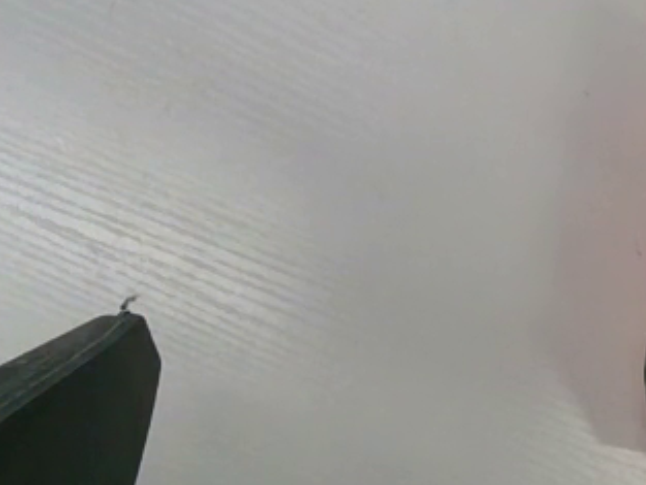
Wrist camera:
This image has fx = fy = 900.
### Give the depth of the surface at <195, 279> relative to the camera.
0.319 m

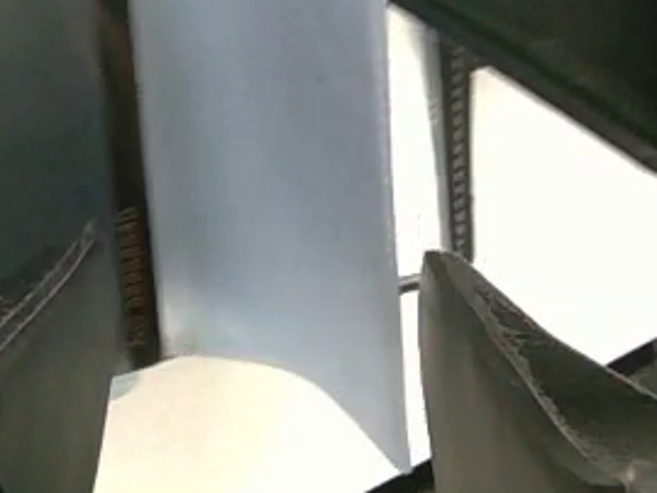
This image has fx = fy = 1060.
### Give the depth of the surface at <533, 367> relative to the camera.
0.098 m

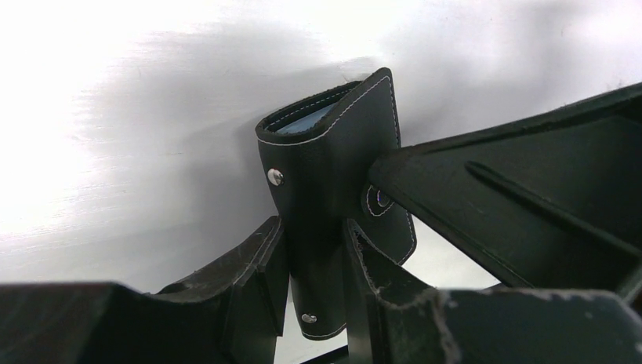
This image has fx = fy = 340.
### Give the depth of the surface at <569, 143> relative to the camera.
0.100 m

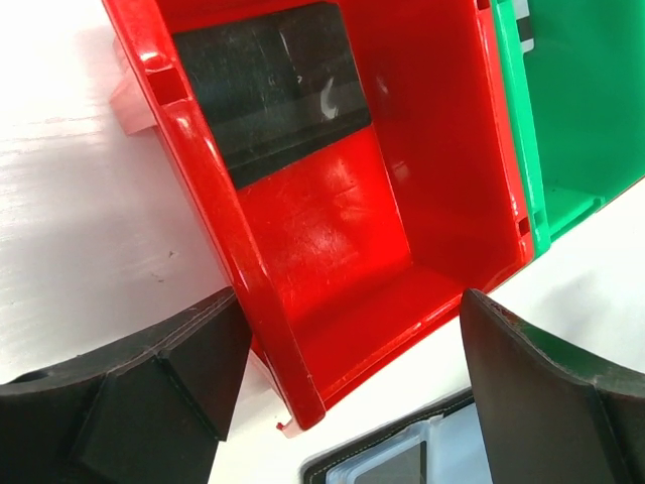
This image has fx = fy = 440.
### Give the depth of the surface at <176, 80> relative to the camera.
0.111 m

